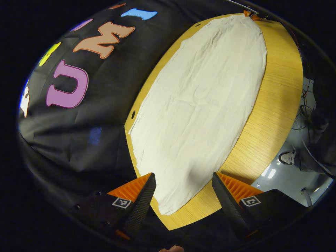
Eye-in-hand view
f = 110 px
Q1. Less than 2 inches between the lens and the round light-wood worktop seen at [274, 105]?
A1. No.

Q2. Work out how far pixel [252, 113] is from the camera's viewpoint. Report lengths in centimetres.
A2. Somewhere near 12.2 centimetres.

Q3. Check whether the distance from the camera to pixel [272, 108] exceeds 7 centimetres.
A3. Yes.

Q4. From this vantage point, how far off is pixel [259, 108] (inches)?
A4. Estimated at 4.5 inches.

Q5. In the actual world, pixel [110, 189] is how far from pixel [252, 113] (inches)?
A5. approx 31.9 inches

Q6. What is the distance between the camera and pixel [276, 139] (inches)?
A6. Depth: 3.4 inches.

